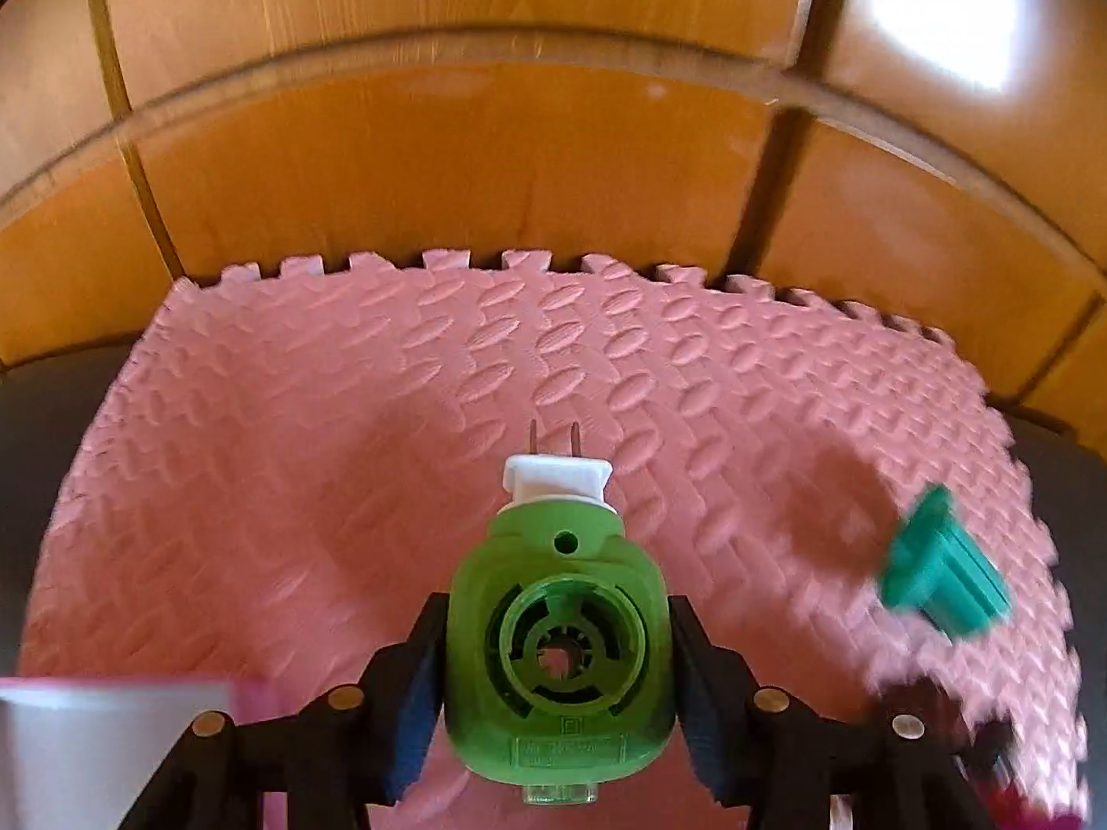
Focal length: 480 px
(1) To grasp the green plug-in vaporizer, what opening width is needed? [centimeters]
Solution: 5
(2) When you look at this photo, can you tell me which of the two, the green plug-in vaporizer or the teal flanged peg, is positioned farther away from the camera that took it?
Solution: teal flanged peg
